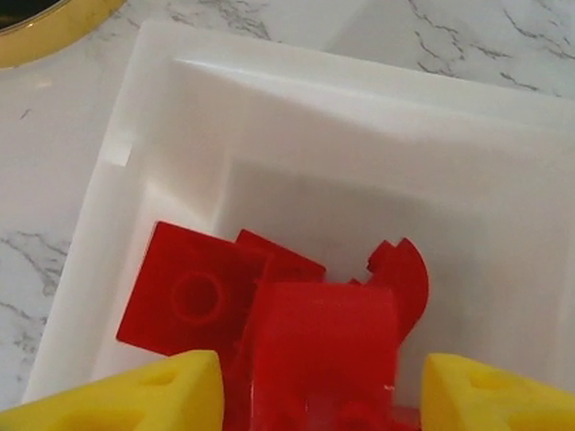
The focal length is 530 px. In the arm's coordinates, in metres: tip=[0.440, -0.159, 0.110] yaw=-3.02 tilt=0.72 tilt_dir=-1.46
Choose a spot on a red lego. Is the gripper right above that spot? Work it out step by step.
Red lego: at (326, 336)
Spot straight below the gripper: (322, 369)
Gap right in the picture ≈ 0.001 m
Gap up in the picture ≈ 0.007 m
Picture right, in the arm's axes = (cos(yaw), sin(yaw)) = (cos(-3.02), sin(-3.02)) = (-0.993, -0.121)
Picture up, in the arm's axes = (-sin(yaw), cos(yaw)) = (0.121, -0.993)
Move = gap right × picture right + gap up × picture up = 0.001 × (-0.993, -0.121) + 0.007 × (0.121, -0.993) = (0.000, -0.007) m
New position = tip + move = (0.440, -0.159) + (0.000, -0.007) = (0.440, -0.166) m
Distance to move = √(0.000² + (-0.007)²) = 0.007 m
Lined up (within 0.02 m)? 0.007 < 0.02, so yes
